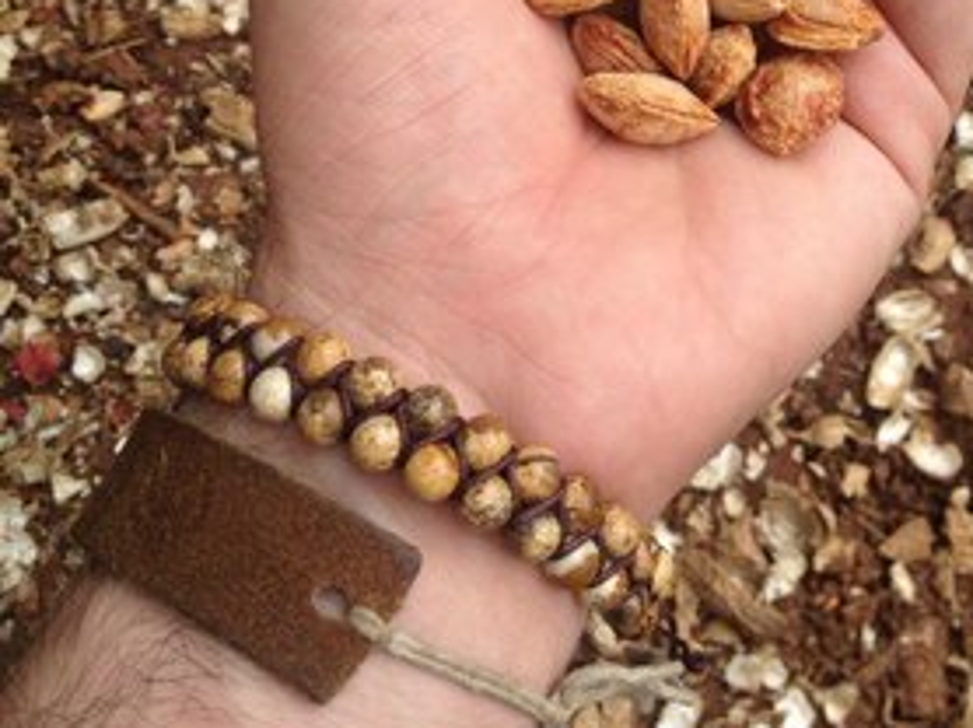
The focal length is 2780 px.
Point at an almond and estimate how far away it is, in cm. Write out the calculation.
Pixel: (645, 106)
Endpoints: (579, 89), (715, 124)
Apparent size = √((715 - 579)² + (124 - 89)²) = 140 px
Real size ≈ 2.1 cm
Distance from the camera = focal length × real size / apparent size = 2780 × 2.1 / 140 = 41.7 cm
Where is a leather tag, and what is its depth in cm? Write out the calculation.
Pixel: (243, 551)
Endpoints: (110, 474), (390, 617)
Apparent size = √((390 - 110)² + (617 - 474)²) = 314 px
Real size ≈ 4.3 cm
Distance from the camera = focal length × real size / apparent size = 2780 × 4.3 / 314 = 38.1 cm
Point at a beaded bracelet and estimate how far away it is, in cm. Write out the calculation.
Pixel: (428, 449)
Endpoints: (187, 316), (670, 589)
Apparent size = √((670 - 187)² + (589 - 316)²) = 555 px
Real size ≈ 7.6 cm
Distance from the camera = focal length × real size / apparent size = 2780 × 7.6 / 555 = 38.1 cm
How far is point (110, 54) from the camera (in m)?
0.52
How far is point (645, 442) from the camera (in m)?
0.40
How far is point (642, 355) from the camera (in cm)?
40.1
